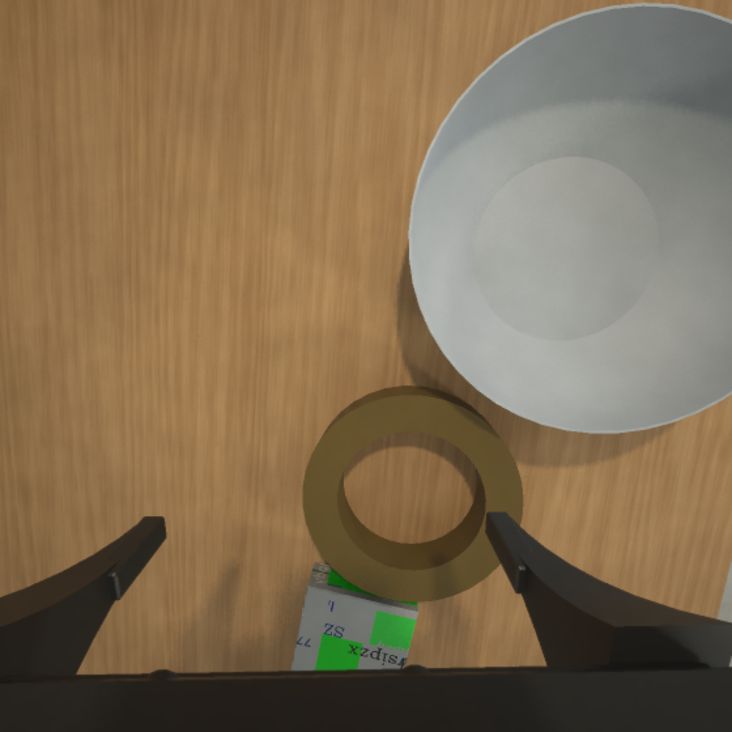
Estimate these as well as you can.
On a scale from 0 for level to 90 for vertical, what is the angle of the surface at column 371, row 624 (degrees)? 0 degrees
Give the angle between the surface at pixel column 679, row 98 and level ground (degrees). 51 degrees
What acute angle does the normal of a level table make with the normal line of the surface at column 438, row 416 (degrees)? 0 degrees
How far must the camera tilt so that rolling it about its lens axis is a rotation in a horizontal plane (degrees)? 10 degrees
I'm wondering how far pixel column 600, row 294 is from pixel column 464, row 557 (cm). 15 cm
